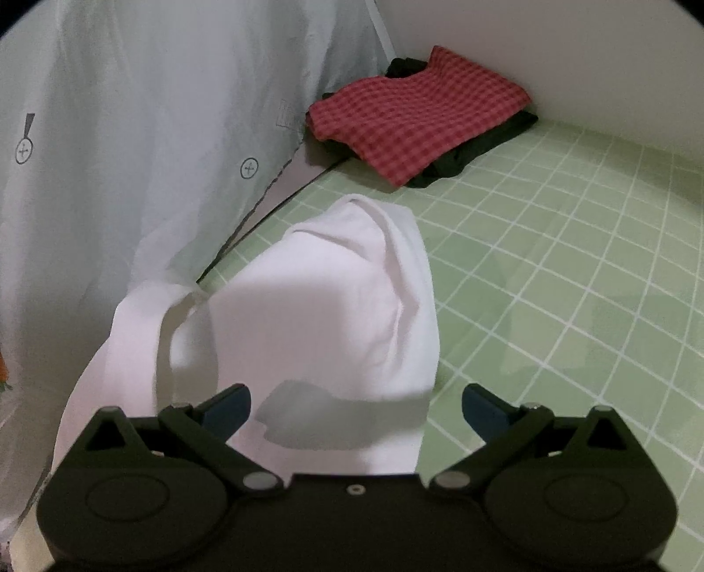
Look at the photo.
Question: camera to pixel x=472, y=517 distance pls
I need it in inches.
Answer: Depth: 1.7 in.

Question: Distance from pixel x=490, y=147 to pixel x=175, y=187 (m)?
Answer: It comes to 0.413 m.

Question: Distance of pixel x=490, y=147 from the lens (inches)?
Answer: Somewhere near 15.3 in.

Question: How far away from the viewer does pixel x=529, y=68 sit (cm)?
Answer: Estimated at 31.7 cm.

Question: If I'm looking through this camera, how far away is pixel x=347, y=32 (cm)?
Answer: That's 40.3 cm.

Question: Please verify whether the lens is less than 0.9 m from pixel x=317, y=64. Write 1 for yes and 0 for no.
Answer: 1

